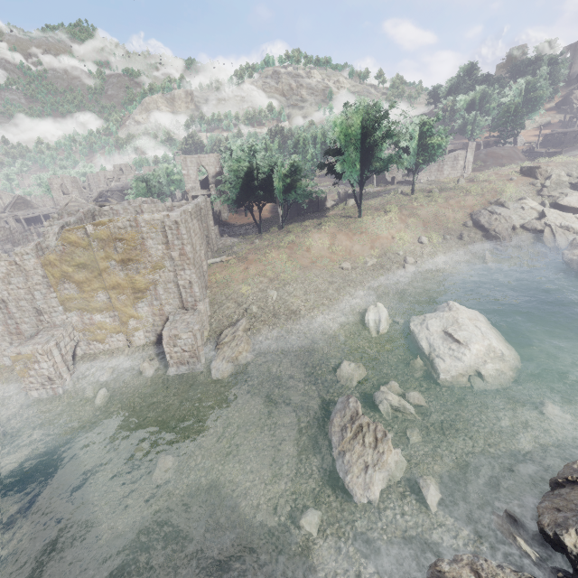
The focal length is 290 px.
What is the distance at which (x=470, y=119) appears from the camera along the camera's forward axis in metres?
67.8

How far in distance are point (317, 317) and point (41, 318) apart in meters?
20.2

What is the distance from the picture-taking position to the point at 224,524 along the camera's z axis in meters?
11.7

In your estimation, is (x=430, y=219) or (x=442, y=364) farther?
(x=430, y=219)

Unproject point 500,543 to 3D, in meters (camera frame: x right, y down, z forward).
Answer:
(7.08, 8.50, 9.66)

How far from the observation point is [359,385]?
17.2m

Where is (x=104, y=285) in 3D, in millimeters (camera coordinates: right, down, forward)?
(-13101, -224, 20500)

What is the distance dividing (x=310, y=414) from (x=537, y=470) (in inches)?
387

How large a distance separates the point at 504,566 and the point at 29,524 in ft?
61.3

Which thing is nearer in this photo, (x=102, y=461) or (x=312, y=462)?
(x=312, y=462)

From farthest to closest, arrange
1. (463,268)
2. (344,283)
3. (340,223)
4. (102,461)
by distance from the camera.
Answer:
1. (340,223)
2. (463,268)
3. (344,283)
4. (102,461)

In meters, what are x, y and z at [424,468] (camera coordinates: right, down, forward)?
(5.83, 7.74, 12.48)

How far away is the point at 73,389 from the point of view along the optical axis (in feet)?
64.4

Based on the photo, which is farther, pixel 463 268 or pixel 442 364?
pixel 463 268

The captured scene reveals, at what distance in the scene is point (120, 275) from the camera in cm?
2020

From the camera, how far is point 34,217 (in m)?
60.8

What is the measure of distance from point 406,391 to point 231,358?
1087 cm

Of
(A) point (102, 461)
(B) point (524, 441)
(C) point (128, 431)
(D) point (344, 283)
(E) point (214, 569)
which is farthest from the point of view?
(D) point (344, 283)

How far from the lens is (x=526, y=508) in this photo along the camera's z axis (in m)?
10.3

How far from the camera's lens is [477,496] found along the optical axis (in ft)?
36.8

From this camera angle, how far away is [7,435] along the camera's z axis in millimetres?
17094

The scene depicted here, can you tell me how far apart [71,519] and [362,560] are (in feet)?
41.3

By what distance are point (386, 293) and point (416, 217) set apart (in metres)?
14.1
